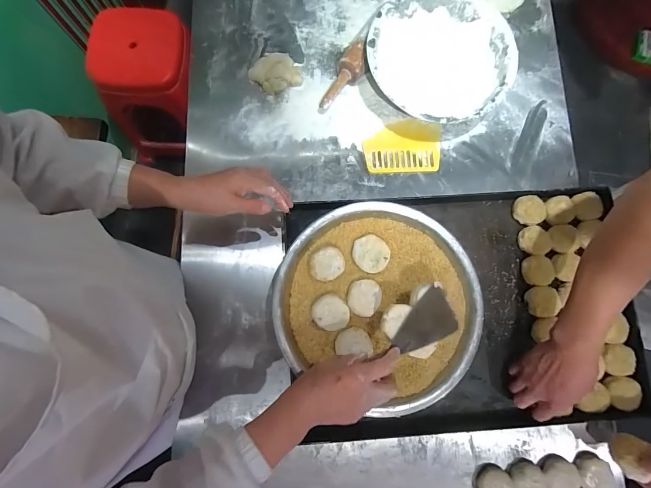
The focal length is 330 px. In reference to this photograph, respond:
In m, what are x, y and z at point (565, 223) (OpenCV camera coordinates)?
(0.463, -0.039, 0.631)

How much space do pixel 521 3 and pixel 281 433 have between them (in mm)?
972

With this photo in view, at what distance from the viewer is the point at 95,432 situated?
25.3 cm

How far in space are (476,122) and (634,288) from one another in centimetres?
41.5

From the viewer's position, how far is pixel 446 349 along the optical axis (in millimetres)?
531

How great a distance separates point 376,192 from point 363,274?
0.192 m

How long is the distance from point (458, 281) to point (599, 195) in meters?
0.358

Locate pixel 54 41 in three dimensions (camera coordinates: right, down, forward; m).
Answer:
(-0.802, -0.598, 0.965)

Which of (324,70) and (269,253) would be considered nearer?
(269,253)

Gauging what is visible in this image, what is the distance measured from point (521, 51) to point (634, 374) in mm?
677

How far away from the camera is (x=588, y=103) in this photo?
1676mm

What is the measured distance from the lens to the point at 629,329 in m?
0.598

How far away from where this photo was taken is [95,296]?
275 millimetres

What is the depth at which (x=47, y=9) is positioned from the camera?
3.149 ft

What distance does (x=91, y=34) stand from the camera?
109.9cm

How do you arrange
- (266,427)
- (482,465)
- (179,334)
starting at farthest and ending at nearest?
1. (482,465)
2. (179,334)
3. (266,427)

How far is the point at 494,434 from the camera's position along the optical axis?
23.24 inches

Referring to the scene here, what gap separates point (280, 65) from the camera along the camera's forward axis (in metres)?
0.664

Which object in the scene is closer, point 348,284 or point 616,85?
point 348,284

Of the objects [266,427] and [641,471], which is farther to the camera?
[641,471]

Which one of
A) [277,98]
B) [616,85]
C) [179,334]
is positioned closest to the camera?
[179,334]

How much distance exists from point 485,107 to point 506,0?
1.057 ft

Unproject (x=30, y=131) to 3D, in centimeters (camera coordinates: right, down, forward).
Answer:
(-32.7, -12.5, 36.2)
